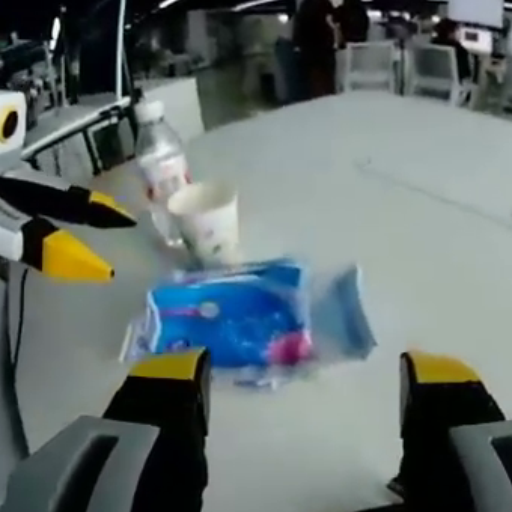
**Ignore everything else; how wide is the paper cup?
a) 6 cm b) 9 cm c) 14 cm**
a

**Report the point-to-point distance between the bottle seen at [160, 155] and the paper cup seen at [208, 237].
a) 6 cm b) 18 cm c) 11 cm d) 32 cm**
c

